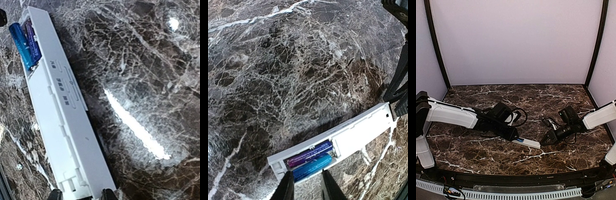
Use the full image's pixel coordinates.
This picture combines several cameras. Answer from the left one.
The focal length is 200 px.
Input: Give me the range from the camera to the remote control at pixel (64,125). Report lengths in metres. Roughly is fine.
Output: 0.11
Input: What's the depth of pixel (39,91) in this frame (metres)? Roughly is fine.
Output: 0.12
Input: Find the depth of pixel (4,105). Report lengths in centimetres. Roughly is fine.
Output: 23
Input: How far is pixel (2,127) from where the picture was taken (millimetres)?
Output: 234
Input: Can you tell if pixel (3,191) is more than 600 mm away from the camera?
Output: Nope
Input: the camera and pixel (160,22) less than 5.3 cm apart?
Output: Nope
